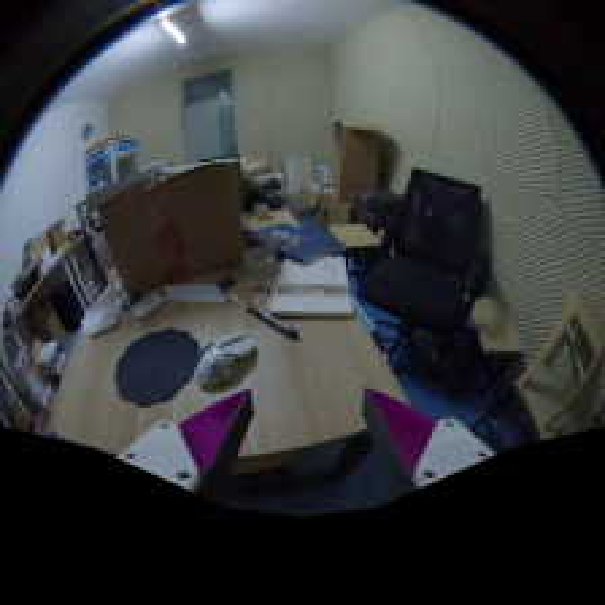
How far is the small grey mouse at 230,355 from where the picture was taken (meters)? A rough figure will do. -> 0.38 m
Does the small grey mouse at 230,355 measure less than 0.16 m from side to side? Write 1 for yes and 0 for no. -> 1
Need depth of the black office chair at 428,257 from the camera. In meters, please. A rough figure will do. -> 1.21 m
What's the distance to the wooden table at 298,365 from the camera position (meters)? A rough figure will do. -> 0.40 m
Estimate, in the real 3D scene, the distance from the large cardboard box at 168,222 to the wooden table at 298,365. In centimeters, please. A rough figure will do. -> 50 cm
